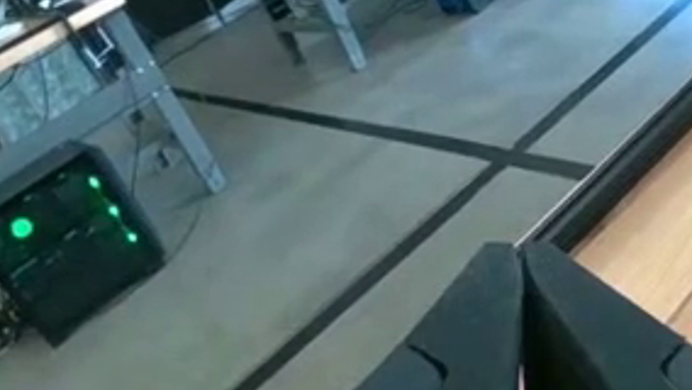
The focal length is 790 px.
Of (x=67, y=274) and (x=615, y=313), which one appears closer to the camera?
(x=615, y=313)

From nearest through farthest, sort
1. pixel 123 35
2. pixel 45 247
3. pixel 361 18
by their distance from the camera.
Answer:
pixel 45 247, pixel 123 35, pixel 361 18

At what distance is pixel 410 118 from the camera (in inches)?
119.24

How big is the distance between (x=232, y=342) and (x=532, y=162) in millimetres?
1011

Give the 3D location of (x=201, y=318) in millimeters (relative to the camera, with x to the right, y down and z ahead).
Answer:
(-418, 360, 2438)

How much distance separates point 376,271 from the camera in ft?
7.355

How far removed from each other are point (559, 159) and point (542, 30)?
1097 mm

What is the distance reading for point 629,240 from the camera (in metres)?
0.497

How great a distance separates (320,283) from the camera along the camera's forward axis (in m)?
2.310

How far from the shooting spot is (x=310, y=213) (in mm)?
2705

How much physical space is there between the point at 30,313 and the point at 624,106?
1964 millimetres

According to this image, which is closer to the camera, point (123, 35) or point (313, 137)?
point (123, 35)

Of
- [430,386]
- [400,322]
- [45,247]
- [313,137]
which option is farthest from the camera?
[313,137]

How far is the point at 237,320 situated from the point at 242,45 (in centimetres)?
303.6

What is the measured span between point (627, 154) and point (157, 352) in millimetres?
2035

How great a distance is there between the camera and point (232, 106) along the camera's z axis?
13.353 ft

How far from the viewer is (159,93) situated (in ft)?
9.933

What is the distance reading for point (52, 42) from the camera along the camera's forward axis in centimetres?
256.8

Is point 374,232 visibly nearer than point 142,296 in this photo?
Yes

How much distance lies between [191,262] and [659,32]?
183.4 centimetres

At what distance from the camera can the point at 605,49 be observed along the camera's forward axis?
2794mm

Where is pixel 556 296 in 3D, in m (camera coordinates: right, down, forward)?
(0.023, 0.011, 0.086)

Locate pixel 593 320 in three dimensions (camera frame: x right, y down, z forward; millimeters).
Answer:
(25, 13, 78)
